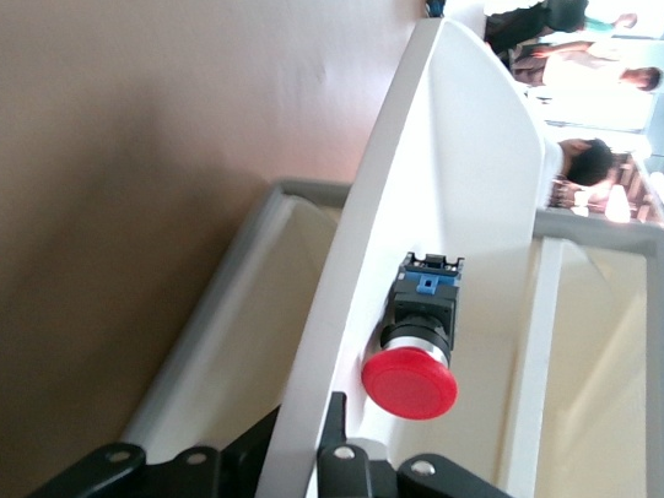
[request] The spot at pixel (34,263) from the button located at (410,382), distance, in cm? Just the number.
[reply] 17.0
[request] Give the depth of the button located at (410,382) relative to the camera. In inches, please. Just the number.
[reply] 7.3
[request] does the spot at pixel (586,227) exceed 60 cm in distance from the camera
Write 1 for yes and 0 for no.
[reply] 0
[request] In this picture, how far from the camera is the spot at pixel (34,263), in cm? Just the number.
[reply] 21.1
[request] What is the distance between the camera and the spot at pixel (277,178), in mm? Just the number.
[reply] 392
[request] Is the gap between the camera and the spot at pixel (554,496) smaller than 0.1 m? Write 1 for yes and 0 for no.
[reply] 0
